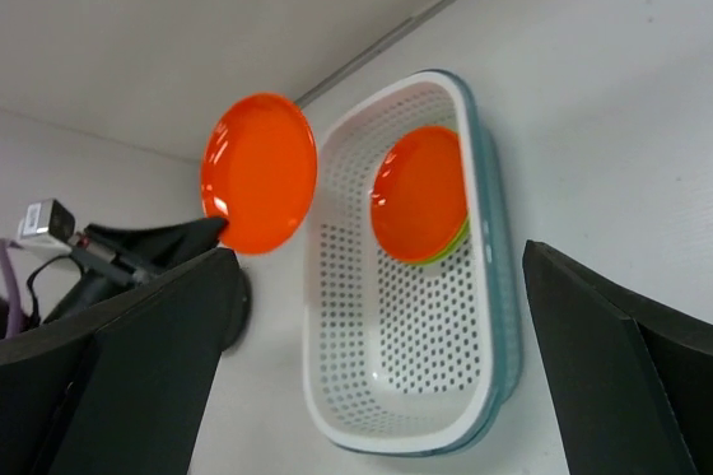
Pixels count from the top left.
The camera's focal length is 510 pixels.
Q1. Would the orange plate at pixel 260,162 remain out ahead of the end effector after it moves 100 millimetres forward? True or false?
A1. True.

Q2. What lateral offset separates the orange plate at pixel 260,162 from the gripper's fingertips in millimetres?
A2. left: 122

